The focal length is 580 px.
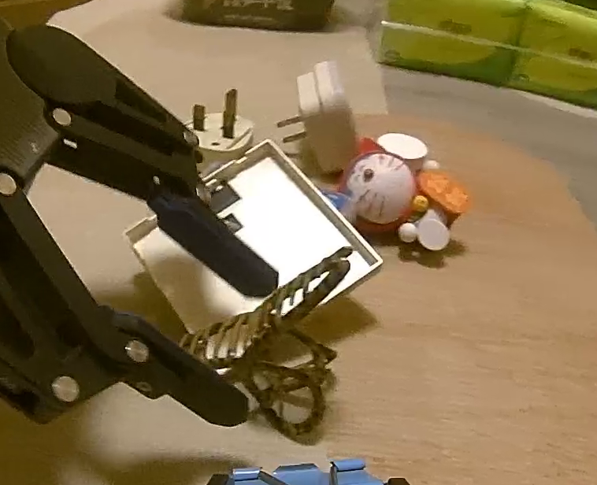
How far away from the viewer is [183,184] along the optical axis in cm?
21.2

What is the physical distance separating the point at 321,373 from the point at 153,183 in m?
0.095

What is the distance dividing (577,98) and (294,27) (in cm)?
30.5

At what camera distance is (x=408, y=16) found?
1.684 ft

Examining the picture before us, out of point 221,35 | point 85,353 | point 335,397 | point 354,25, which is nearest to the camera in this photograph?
point 85,353

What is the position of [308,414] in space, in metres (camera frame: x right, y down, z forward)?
(0.004, 0.067, 0.223)

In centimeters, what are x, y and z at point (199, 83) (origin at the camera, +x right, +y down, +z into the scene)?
(-8.2, -13.7, 48.4)

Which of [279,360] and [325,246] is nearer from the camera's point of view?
[279,360]

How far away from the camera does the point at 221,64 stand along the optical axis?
0.521 m

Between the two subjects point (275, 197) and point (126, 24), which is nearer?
point (275, 197)

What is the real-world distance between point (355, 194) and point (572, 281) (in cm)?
13.5

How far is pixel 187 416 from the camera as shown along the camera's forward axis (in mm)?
224

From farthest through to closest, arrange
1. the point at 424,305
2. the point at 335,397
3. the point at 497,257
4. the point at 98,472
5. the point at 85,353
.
1. the point at 497,257
2. the point at 424,305
3. the point at 335,397
4. the point at 98,472
5. the point at 85,353

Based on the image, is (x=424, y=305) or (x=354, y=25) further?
(x=354, y=25)

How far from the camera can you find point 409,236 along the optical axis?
306 millimetres

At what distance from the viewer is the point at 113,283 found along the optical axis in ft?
0.928

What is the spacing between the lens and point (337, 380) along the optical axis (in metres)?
0.245

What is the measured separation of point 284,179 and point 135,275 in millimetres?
87

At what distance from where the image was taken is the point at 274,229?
10.72 inches

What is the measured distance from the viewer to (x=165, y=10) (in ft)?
2.169

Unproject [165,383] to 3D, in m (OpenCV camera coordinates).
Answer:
(-0.039, 0.041, 0.168)

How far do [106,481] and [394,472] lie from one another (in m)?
0.110

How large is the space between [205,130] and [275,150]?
97 mm
